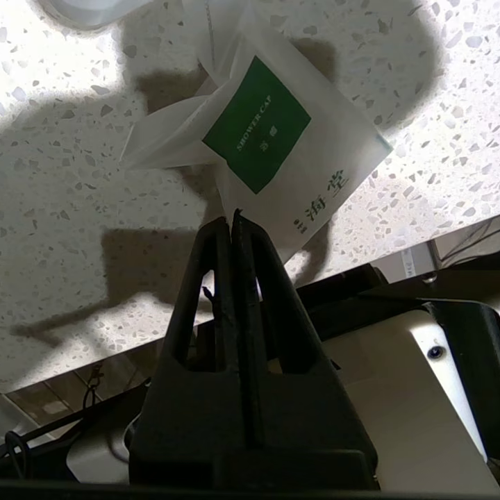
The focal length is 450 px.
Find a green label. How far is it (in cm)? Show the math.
Location: (262, 122)
Opposite edges: (230, 168), (284, 85)
Size in pixels = sqrt((284 - 230)**2 + (168 - 85)**2) = 99 px
True size ~ 2.9 cm
Distance from the camera = focal length * true size / size in pixels = 450 * 2.9 / 99 = 13.2 cm
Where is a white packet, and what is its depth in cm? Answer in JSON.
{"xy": [293, 144], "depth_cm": 13.7}
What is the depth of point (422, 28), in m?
0.14
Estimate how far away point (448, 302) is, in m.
0.29
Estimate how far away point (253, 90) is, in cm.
12.4
